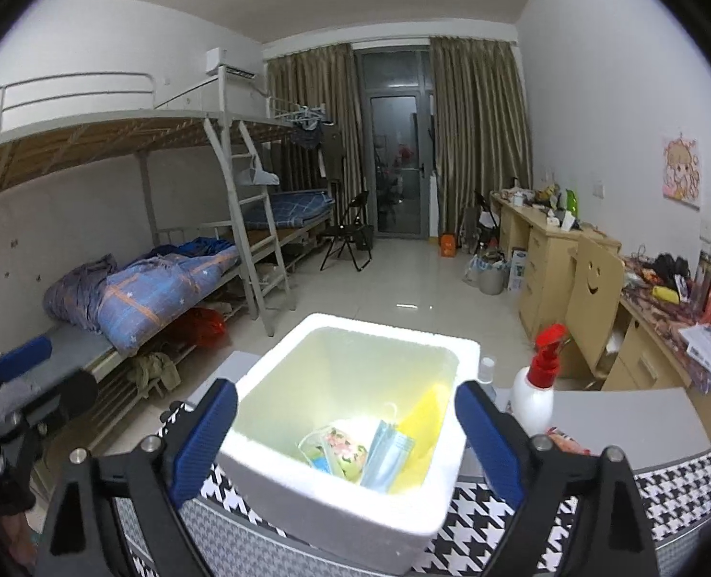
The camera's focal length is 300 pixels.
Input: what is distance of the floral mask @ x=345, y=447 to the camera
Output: approx. 27.4 cm
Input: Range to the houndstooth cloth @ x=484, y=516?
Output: approx. 21.5 cm
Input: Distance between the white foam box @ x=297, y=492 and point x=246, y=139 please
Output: approx. 208.0 cm
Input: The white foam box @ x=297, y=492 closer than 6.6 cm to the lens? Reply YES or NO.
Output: NO
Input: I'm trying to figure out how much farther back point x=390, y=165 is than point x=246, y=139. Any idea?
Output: approx. 181.0 cm
